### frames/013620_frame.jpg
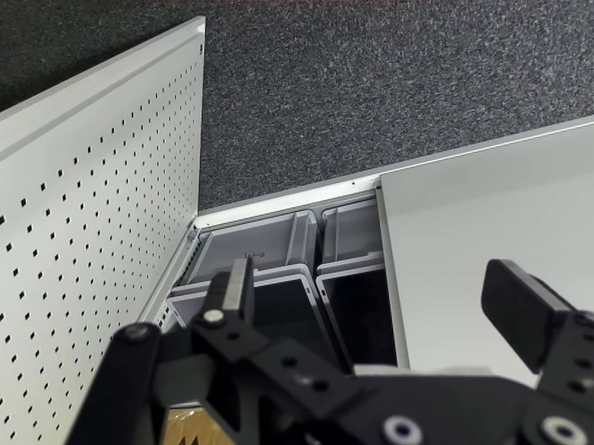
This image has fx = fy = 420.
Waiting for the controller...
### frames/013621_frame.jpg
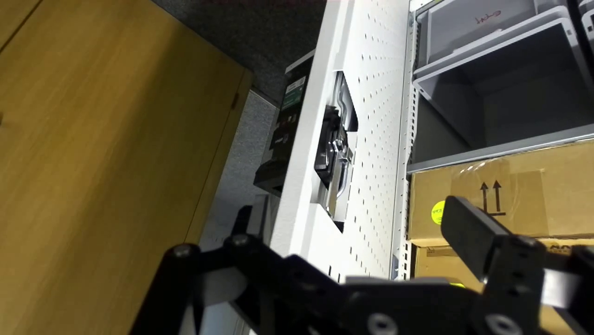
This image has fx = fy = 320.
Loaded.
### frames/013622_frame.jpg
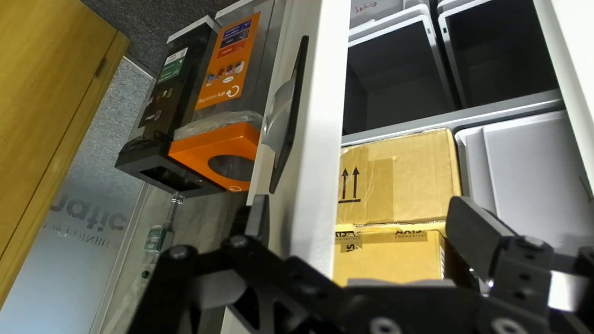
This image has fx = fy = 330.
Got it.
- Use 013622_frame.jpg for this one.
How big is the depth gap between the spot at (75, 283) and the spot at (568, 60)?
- 73.9 cm
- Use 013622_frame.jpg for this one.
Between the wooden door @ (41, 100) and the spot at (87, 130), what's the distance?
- 18.5 cm
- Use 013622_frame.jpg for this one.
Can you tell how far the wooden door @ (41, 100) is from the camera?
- 119.7 cm
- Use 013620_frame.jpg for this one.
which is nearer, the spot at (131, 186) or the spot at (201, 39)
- The spot at (131, 186)
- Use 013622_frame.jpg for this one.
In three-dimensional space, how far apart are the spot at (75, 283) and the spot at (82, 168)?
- 46.1 cm
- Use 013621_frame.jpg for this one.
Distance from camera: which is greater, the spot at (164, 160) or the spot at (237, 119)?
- The spot at (237, 119)
